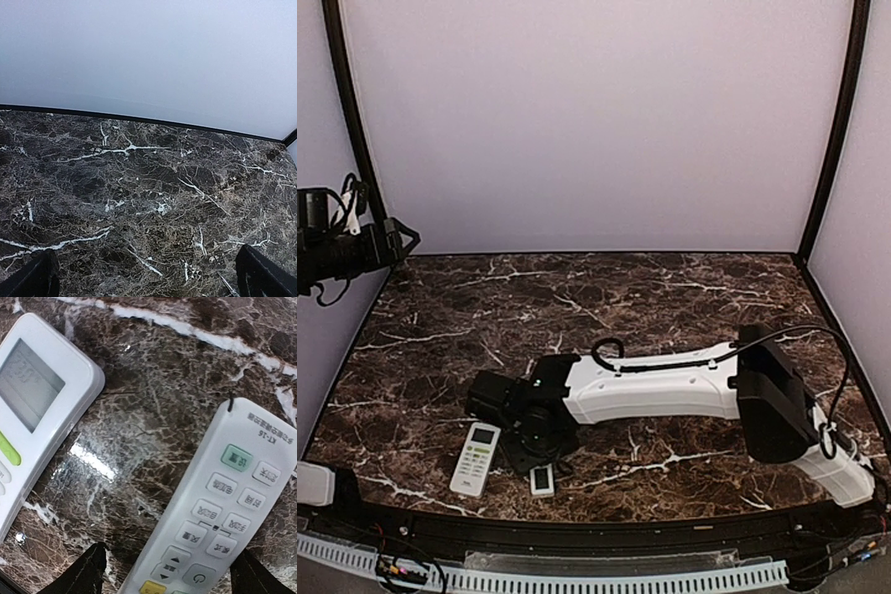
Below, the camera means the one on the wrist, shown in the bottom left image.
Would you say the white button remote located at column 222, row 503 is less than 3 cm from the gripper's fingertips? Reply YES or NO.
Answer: NO
